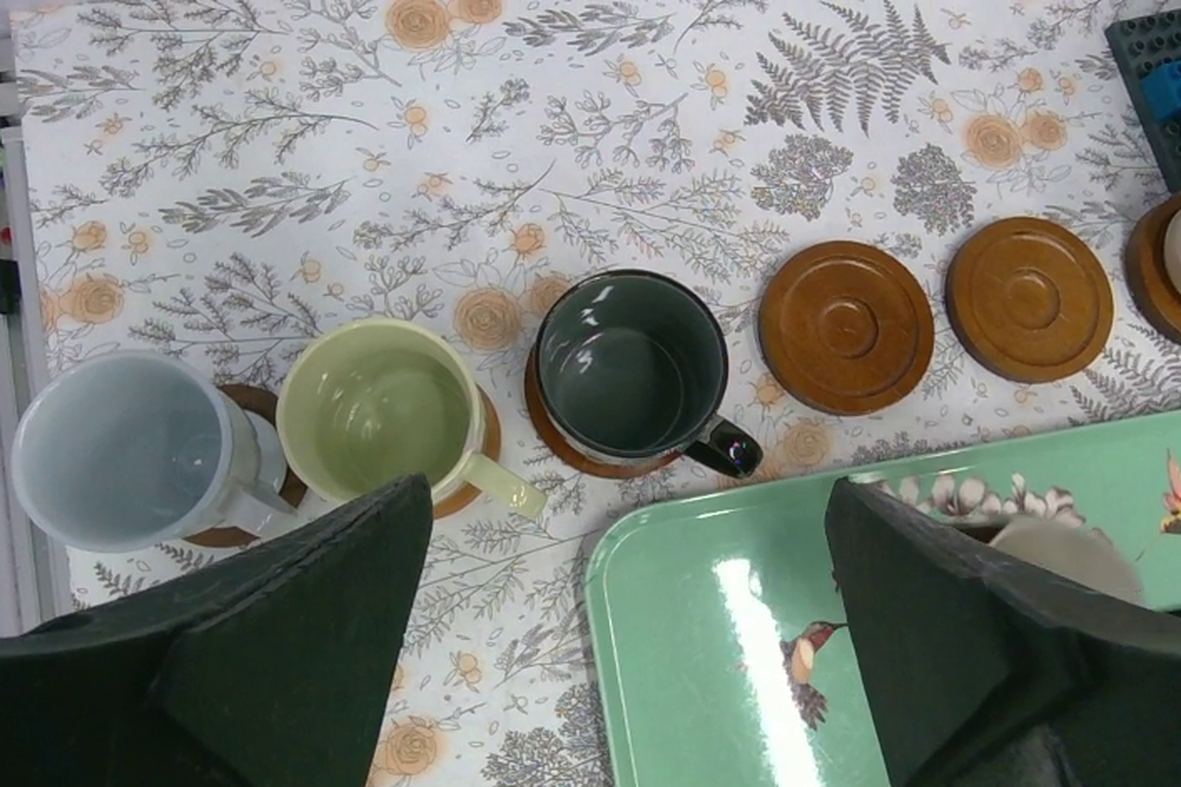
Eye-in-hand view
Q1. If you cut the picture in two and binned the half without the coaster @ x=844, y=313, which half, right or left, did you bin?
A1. left

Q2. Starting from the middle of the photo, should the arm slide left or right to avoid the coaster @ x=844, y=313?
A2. left

